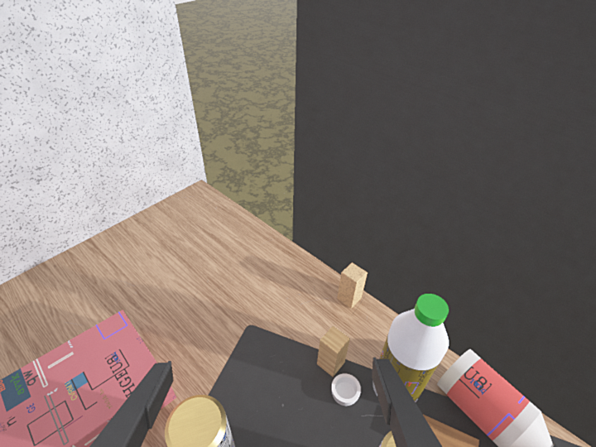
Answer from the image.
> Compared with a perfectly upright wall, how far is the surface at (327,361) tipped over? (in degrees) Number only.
0
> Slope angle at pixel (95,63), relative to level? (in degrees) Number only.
90
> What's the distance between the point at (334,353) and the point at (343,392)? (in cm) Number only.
6.1
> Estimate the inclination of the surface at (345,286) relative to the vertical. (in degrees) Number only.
0
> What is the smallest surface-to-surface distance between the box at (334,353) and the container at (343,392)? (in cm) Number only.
0.7
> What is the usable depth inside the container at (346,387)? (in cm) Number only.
1.2
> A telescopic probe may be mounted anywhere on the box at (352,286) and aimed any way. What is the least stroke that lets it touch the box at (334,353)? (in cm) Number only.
7.9
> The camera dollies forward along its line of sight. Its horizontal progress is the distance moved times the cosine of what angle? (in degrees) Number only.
43
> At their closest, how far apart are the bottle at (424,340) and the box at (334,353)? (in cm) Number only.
4.0
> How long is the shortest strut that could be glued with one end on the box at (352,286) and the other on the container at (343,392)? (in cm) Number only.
11.1
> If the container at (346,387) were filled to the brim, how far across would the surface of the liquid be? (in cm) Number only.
2.8
